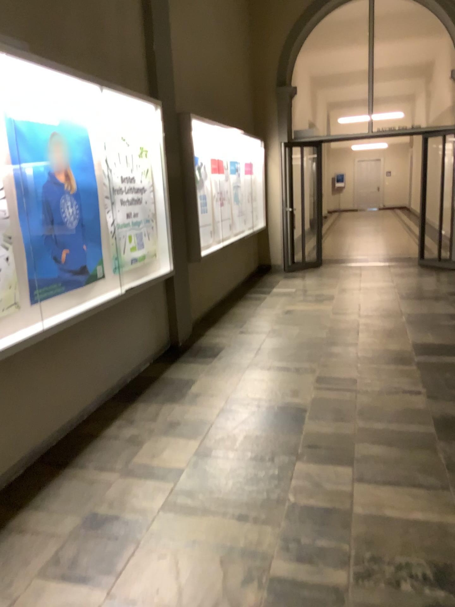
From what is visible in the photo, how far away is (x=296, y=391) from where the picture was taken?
11.8 ft

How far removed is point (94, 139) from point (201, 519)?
2494 millimetres

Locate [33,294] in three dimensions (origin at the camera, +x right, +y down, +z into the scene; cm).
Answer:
(-108, -2, 281)

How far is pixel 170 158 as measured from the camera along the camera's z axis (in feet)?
15.1

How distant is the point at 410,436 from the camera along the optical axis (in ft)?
9.55

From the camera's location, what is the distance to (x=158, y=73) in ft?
14.6

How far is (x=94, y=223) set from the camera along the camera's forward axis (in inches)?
135

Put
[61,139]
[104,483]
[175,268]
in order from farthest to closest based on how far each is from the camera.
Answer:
[175,268]
[61,139]
[104,483]

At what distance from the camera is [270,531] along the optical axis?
2188 millimetres

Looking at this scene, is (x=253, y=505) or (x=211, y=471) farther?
(x=211, y=471)

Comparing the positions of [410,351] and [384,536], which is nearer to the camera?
[384,536]

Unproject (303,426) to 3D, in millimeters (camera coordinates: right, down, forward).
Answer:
(473, 799, 3090)

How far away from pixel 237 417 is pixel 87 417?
3.32 ft

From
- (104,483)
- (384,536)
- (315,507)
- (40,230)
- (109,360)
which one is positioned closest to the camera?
(384,536)

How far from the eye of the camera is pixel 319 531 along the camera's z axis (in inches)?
85.5

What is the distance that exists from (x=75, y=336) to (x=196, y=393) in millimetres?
976

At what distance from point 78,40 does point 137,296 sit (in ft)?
6.22

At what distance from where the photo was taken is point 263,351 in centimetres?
449

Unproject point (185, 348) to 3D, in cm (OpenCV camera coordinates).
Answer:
(-40, 49, 476)

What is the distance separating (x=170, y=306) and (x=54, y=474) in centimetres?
222

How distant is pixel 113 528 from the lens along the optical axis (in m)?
2.25

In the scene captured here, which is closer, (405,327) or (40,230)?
(40,230)

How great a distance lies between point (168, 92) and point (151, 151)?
694 millimetres
